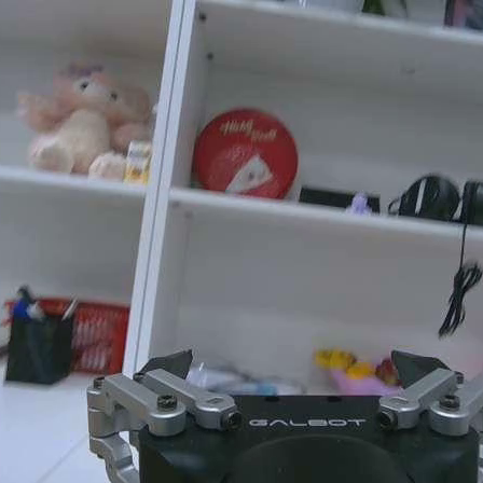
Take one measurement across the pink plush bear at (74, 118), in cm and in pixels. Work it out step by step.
Physical span ≈ 22.6 cm
Edge pixels: (20, 113), (148, 127)
Apparent span = √((148 − 20)² + (127 − 113)²) = 129 px
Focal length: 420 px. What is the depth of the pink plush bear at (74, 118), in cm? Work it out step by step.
Distance from the camera = focal length × physical span / apparent span = 420 × 22.6 / 129 = 73.6 cm
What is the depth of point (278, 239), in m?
0.917
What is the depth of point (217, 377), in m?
0.675
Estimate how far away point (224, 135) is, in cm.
85.0
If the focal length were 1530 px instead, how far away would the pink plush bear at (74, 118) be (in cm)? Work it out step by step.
Distance from the camera = focal length × physical span / apparent span = 1530 × 22.6 / 129 = 268.0 cm
